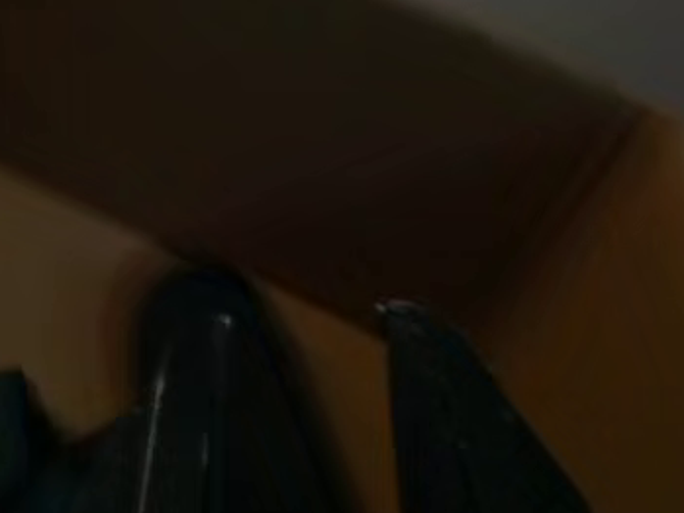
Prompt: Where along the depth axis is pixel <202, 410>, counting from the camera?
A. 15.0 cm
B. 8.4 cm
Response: B

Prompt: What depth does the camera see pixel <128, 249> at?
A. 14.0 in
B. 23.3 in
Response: A

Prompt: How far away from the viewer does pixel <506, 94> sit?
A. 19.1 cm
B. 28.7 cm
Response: B

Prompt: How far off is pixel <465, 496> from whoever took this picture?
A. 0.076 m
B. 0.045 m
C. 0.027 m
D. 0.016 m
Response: A

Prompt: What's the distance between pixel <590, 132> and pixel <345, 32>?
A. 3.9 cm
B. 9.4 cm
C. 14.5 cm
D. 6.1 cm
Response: B

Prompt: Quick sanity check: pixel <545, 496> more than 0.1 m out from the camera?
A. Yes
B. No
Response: B

